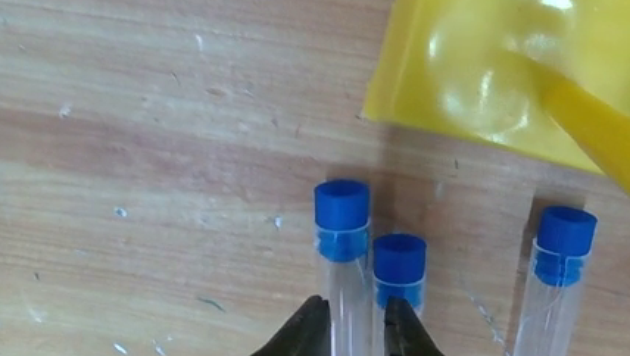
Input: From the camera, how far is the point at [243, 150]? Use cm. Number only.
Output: 15.4
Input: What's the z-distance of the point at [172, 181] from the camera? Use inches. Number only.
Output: 6.3
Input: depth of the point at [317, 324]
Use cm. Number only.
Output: 12.4
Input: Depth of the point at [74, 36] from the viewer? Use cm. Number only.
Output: 15.2
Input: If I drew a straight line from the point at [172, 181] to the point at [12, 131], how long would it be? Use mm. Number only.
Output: 39
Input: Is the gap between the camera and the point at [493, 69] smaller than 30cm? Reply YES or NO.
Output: YES
